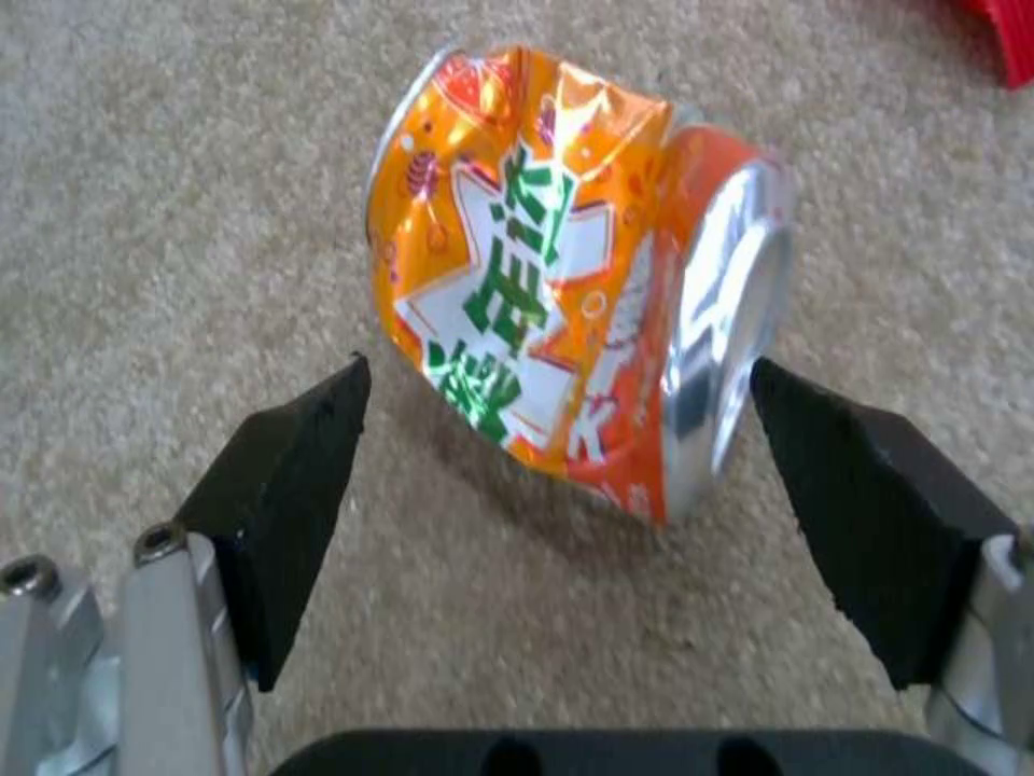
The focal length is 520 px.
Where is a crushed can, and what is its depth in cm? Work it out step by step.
Position in the image: (572, 279)
Edges: (367, 195), (761, 353)
Size in pixels = √((761 - 367)² + (353 - 195)²) = 424 px
Actual size ≈ 10.8 cm
Depth = focal length × actual size / size in pixels = 520 × 10.8 / 424 = 13.2 cm
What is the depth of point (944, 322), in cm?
14.6
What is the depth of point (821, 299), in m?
0.155
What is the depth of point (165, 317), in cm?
19.1
